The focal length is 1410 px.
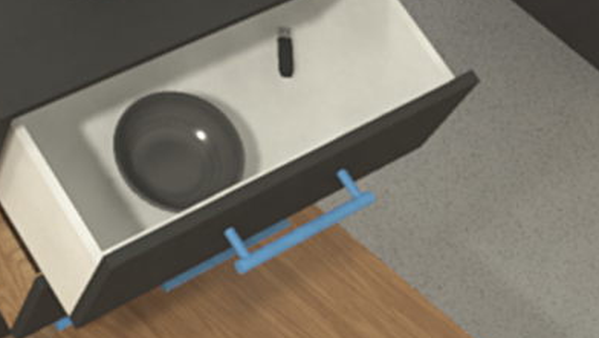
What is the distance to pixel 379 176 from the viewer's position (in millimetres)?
2564

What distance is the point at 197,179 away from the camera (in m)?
1.187

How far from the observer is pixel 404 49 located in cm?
123.1

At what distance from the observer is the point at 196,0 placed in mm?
1104

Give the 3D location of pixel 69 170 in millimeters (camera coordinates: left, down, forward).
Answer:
(189, 1, 1154)

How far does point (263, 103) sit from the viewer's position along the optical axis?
49.15 inches

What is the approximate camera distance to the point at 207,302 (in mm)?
1632

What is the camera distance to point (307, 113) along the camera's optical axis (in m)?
1.259

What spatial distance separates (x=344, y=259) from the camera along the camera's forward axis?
172.0cm

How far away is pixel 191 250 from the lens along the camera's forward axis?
1092 millimetres
